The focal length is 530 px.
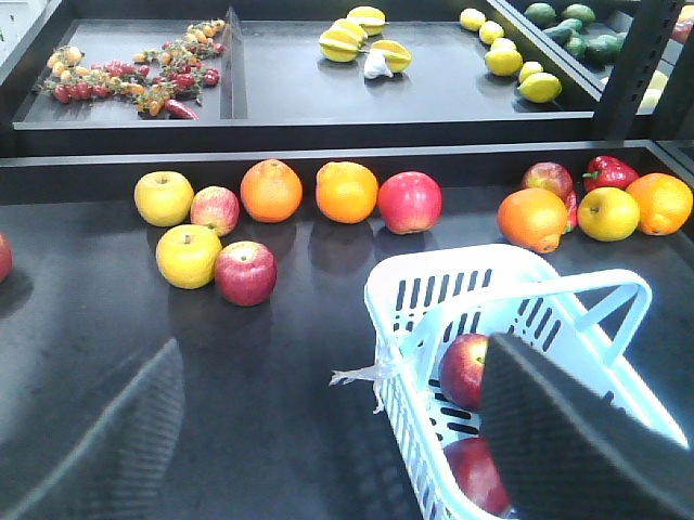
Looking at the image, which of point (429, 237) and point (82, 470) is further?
point (429, 237)

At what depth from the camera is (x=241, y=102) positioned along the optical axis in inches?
42.89

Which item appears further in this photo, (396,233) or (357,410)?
(396,233)

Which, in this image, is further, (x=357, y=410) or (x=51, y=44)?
(x=51, y=44)

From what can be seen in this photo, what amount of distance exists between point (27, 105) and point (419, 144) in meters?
0.75

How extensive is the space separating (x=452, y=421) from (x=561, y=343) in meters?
0.14

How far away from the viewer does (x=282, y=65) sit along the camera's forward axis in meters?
1.25

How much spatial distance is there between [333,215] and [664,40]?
567 millimetres

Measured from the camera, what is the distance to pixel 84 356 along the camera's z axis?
60.6 cm

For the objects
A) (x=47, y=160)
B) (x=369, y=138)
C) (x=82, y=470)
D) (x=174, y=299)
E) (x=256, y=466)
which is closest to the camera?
(x=82, y=470)

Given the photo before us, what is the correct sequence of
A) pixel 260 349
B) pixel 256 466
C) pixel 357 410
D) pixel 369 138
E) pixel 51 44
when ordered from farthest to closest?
pixel 51 44 > pixel 369 138 > pixel 260 349 > pixel 357 410 > pixel 256 466

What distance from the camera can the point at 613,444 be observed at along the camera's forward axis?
76mm

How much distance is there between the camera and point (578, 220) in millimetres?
821

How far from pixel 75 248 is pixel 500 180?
67.4cm

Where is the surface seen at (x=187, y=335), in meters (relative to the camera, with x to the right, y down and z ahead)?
(-0.175, 0.114, 0.636)

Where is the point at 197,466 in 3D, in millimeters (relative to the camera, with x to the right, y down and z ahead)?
(-131, 218, 518)

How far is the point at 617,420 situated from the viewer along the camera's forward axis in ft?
0.28

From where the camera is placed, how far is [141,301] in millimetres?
675

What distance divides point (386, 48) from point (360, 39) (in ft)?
0.31

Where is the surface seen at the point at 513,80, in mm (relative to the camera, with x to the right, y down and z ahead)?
(413, -369, 1251)

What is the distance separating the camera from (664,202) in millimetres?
789

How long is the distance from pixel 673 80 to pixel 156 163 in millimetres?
879

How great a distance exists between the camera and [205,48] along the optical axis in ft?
4.11
